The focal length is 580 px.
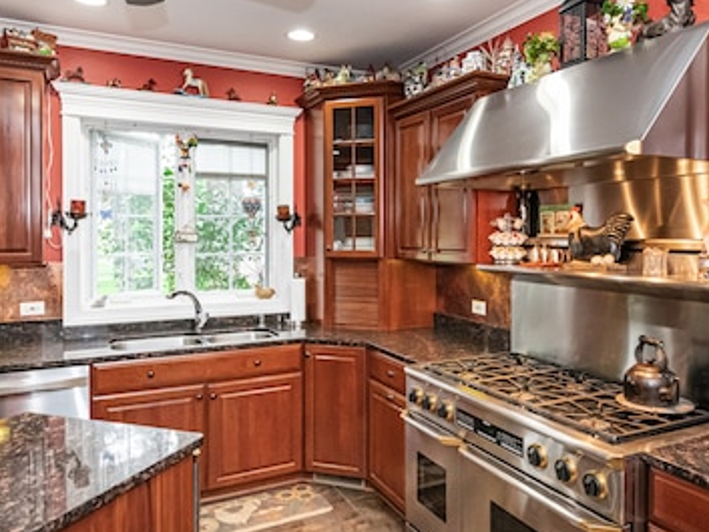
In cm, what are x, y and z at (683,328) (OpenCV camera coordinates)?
(129, 24, 221)

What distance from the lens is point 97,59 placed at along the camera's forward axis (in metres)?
3.67

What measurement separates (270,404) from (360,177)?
5.11 feet

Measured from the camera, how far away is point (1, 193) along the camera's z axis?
3190 millimetres

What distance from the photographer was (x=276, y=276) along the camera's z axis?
4187 millimetres

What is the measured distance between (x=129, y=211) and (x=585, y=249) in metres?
2.87

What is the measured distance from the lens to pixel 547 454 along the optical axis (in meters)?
1.97

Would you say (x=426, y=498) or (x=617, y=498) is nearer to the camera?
(x=617, y=498)

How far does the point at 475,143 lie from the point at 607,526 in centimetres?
163

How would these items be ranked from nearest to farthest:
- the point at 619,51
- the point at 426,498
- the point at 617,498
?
the point at 617,498, the point at 619,51, the point at 426,498

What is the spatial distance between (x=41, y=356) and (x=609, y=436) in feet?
9.17

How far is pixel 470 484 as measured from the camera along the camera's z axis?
7.88 ft

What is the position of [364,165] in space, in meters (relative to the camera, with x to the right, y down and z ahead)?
(0.08, -0.68, 3.86)

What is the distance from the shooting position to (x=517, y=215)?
3.06m

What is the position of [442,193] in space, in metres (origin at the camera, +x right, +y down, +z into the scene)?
(0.52, -0.42, 3.33)

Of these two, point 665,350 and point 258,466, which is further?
point 258,466

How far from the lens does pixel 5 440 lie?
1.74 meters

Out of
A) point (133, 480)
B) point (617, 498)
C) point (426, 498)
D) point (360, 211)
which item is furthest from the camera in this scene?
point (360, 211)

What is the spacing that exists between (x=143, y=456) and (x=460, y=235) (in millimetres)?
2084

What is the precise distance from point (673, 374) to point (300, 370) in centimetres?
213

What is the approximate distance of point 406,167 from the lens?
363 centimetres

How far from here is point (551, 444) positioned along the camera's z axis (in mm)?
1958

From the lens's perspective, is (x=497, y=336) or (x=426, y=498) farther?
(x=497, y=336)
